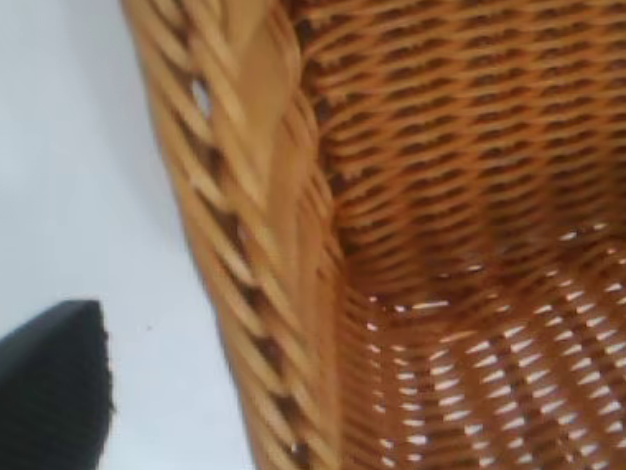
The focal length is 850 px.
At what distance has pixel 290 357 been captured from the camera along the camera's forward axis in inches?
6.47

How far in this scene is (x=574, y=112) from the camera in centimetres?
24.4

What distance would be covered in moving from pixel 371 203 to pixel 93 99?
80mm

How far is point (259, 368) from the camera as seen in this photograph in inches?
6.41

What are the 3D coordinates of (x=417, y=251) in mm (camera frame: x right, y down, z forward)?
(31, 5, 252)

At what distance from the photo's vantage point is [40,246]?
231 mm

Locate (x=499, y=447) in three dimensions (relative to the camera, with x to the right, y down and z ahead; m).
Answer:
(0.049, 0.055, 0.223)

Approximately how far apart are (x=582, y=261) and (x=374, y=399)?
0.085 meters

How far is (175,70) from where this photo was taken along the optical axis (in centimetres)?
14.0

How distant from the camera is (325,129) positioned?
229mm

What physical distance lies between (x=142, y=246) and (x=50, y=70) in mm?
53

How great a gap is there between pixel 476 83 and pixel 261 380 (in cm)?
11.5

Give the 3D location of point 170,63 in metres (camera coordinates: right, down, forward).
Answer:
(-0.023, -0.028, 0.140)

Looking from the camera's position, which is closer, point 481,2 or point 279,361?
point 279,361

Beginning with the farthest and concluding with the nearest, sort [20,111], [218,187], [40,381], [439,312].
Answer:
1. [439,312]
2. [20,111]
3. [218,187]
4. [40,381]

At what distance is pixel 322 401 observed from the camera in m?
0.179

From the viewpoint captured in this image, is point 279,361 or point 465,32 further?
point 465,32

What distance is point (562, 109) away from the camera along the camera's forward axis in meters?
0.243

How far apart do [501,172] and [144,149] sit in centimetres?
10.2

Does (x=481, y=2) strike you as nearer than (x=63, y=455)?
No

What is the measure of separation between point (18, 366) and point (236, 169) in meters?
0.057

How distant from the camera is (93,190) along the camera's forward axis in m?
0.228

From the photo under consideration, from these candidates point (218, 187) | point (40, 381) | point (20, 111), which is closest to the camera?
point (40, 381)
